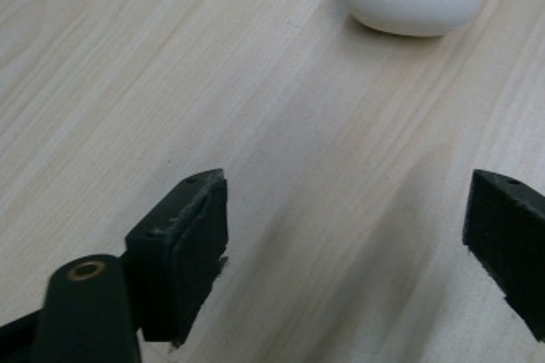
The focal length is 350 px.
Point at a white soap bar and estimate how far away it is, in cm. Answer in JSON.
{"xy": [413, 2], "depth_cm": 12.4}
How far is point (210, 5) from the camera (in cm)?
15.5
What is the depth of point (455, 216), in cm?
13.0
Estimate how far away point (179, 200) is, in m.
0.08
